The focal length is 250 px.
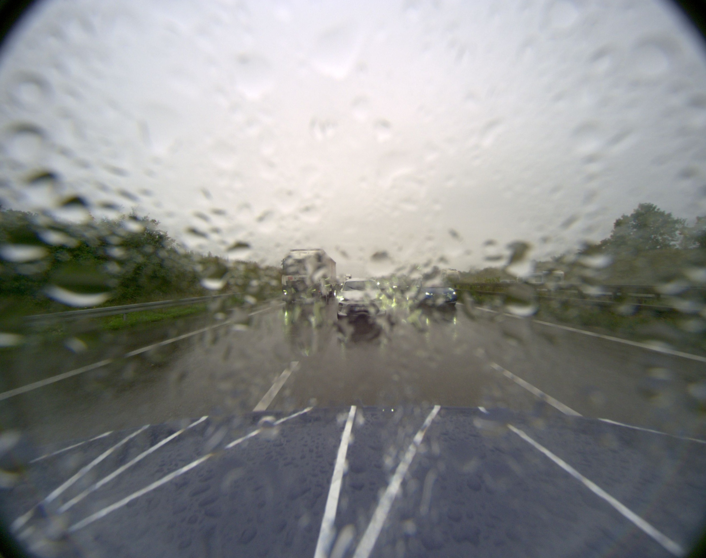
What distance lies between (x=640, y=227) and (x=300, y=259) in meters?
64.3

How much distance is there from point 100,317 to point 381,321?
10.1 metres

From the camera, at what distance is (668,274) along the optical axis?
26.7 metres

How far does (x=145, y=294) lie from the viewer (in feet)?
49.4

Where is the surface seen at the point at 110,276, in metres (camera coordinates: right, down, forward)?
(-12.04, -0.25, 12.27)

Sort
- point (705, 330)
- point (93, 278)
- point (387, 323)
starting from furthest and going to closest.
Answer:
point (93, 278)
point (387, 323)
point (705, 330)

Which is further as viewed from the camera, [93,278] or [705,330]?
[93,278]

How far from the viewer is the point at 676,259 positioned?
28710 mm

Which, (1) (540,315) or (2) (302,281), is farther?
(2) (302,281)

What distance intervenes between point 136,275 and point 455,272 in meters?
40.9

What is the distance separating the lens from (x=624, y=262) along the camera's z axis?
34116 millimetres

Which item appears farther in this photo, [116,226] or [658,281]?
[658,281]

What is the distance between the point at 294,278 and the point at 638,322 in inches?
605

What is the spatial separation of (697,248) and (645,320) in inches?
1630

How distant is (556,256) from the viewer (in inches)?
2010

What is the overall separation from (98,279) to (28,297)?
89.1 inches

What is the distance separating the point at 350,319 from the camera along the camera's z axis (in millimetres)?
8622

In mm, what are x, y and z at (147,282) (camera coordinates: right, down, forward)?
(-12263, 41, 14675)

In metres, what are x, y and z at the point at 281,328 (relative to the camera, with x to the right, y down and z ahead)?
(-2.55, 1.65, 8.69)

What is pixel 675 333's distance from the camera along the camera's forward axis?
5.42m

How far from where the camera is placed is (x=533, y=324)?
829 cm

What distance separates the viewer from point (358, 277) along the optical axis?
141 feet

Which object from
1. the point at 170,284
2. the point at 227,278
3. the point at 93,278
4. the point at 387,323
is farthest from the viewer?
the point at 227,278
